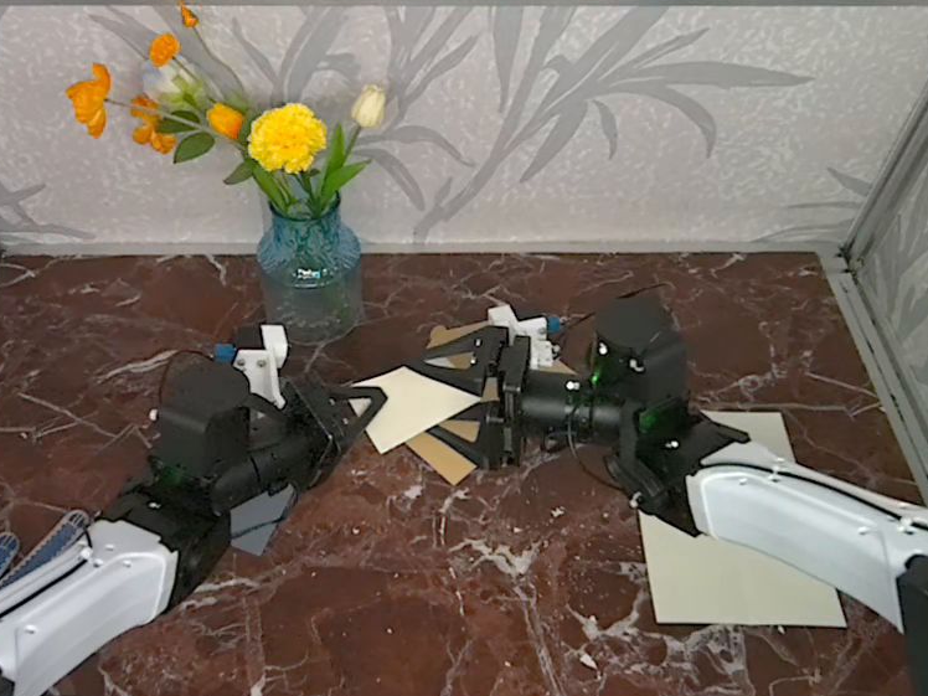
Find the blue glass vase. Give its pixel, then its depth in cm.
(310, 268), 105.4 cm
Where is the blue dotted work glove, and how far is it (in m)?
(0, 550), 0.950 m
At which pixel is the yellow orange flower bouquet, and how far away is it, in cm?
(287, 149), 89.2 cm
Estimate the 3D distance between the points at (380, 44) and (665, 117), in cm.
36.7
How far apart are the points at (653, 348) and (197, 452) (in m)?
0.34
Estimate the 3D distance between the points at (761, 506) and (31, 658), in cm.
45.2
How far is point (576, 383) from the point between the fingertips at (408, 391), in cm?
14.4
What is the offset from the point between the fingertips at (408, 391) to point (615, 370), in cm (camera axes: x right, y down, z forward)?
15.2, -2.3, -10.9
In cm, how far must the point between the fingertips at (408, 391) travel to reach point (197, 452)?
21.2
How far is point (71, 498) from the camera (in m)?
1.00
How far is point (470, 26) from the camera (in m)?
1.03
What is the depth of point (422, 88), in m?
1.09
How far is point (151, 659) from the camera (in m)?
0.88
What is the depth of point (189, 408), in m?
0.65
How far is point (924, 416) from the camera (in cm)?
112.1
